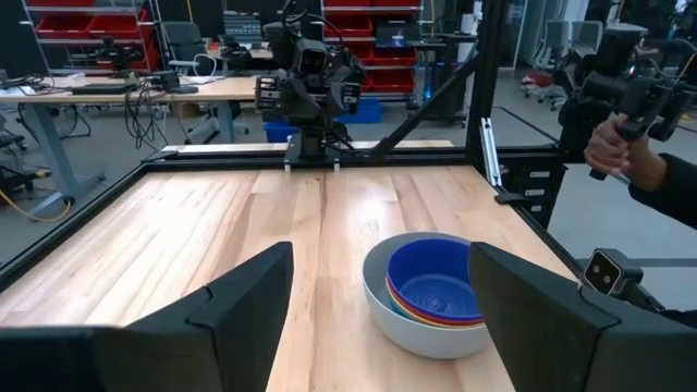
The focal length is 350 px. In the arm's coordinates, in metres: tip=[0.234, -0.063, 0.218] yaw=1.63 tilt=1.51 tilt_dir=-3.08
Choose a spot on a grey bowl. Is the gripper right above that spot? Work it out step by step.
Grey bowl: at (439, 343)
Where the gripper would land: below the picture
Offset right in the picture ≈ 0.076 m
Offset up in the picture ≈ 0.152 m
Picture right, in the arm's axes = (cos(yaw), sin(yaw)) = (cos(1.63), sin(1.63)) = (-0.059, 0.998)
Picture up, in the arm's axes = (-sin(yaw), cos(yaw)) = (-0.998, -0.059)
Move = offset right · picture right + offset up · picture up = 0.076 · (-0.059, 0.998) + 0.152 · (-0.998, -0.059) = (-0.156, 0.067) m
New position = tip + move = (0.234, -0.063) + (-0.156, 0.067) = (0.078, 0.004) m
Length of the move = √((-0.156)² + 0.067²) = 0.170 m
Lined up (within 0.02 m)? 0.170 ≥ 0.02, so no
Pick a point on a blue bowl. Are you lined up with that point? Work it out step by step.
Blue bowl: at (427, 267)
Where the gripper would land: below the picture
Offset right in the picture ≈ 0.084 m
Offset up in the picture ≈ 0.257 m
Picture right, in the arm's axes = (cos(yaw), sin(yaw)) = (cos(1.63), sin(1.63)) = (-0.059, 0.998)
Picture up, in the arm's axes = (-sin(yaw), cos(yaw)) = (-0.998, -0.059)
Move = offset right · picture right + offset up · picture up = 0.084 · (-0.059, 0.998) + 0.257 · (-0.998, -0.059) = (-0.261, 0.069) m
New position = tip + move = (0.234, -0.063) + (-0.261, 0.069) = (-0.027, 0.006) m
Length of the move = √((-0.261)² + 0.069²) = 0.270 m
Lined up (within 0.02 m)? 0.270 ≥ 0.02, so no
